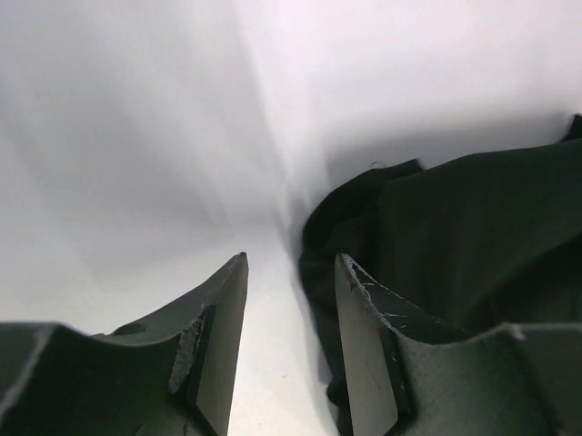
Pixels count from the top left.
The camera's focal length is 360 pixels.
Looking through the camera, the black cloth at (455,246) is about 176 mm away.
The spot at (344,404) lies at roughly 214 mm from the camera.
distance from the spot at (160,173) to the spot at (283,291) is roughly 81 mm
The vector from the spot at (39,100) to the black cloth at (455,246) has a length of 182 mm.
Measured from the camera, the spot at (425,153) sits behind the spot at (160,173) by 47 mm.
